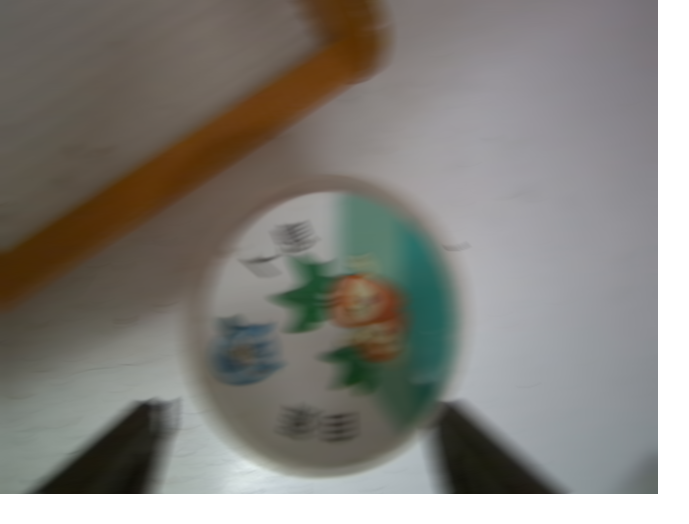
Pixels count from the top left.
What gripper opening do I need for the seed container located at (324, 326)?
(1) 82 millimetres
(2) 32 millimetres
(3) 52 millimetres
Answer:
1
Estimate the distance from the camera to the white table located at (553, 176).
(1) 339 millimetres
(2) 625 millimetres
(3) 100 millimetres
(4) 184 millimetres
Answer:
4
